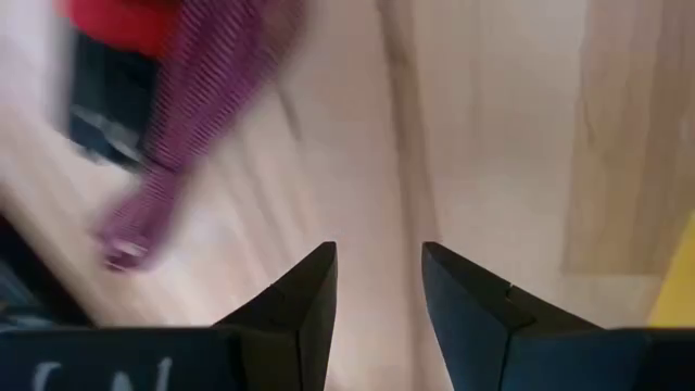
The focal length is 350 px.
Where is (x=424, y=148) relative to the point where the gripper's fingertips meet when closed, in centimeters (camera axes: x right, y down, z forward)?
(1.5, -3.6, 1.1)

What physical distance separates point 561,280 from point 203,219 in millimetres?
157

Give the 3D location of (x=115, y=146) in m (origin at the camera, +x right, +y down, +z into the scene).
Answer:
(-0.089, -0.020, 0.131)

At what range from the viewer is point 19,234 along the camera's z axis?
21.4cm

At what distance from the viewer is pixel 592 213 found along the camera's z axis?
11.7 cm

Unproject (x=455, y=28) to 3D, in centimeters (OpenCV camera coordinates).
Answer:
(3.0, -4.9, 10.0)

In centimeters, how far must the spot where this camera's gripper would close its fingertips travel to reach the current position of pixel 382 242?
3.7

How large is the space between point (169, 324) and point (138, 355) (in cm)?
22.6

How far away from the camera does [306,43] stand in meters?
0.112

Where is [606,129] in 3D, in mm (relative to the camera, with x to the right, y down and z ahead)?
(76, -20, 103)

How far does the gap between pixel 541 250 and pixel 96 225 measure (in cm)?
22.0

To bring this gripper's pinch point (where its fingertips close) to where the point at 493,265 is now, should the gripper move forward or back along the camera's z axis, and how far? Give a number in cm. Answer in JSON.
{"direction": "forward", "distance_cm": 2.9}

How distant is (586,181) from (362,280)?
96 millimetres

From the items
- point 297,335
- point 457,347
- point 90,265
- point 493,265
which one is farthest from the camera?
point 90,265

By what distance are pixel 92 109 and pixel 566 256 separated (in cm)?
18.0

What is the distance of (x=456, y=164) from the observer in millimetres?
121

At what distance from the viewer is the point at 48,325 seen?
228mm

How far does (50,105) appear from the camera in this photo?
155 millimetres

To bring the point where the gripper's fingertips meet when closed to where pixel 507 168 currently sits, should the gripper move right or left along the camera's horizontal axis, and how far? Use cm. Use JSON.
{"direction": "right", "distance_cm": 4.2}

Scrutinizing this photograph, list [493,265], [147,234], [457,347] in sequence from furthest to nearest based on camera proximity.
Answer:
[147,234] → [493,265] → [457,347]

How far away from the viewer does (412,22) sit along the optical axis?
4.01 inches

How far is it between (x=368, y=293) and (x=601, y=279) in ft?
0.305

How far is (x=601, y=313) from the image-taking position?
138 mm

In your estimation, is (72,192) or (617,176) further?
(72,192)

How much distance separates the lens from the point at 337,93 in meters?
0.119

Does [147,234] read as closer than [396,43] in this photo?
No

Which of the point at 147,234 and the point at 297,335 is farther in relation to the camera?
the point at 147,234
